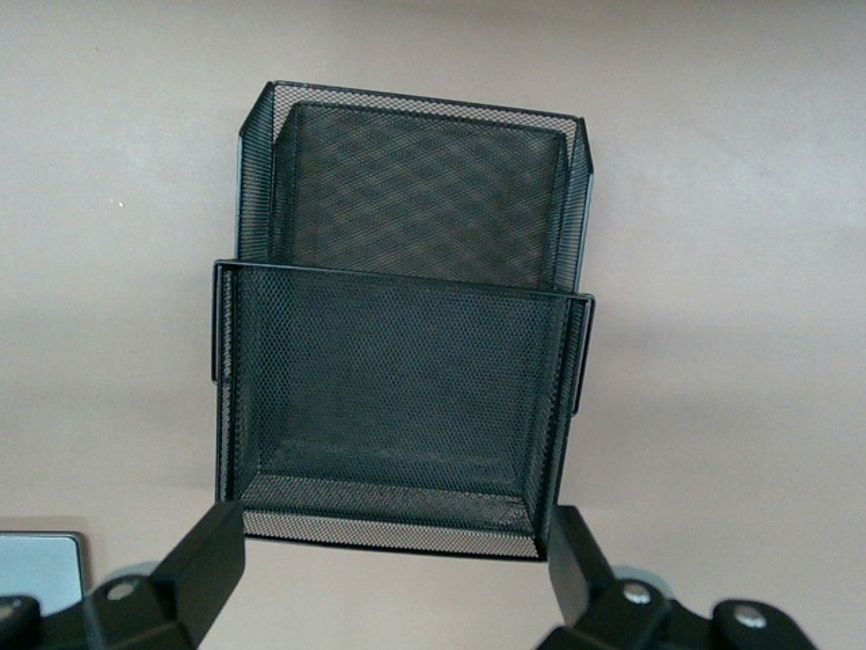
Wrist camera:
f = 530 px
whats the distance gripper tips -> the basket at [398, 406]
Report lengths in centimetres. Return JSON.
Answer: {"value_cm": 34.6}
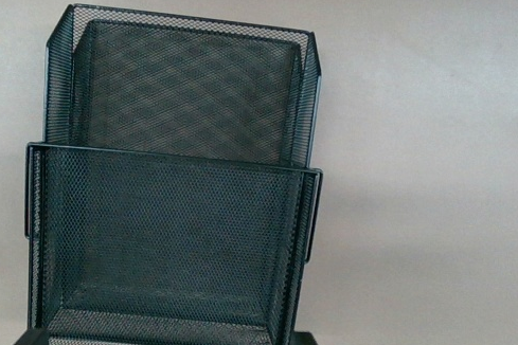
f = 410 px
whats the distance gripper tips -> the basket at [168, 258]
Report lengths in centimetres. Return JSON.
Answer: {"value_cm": 35.0}
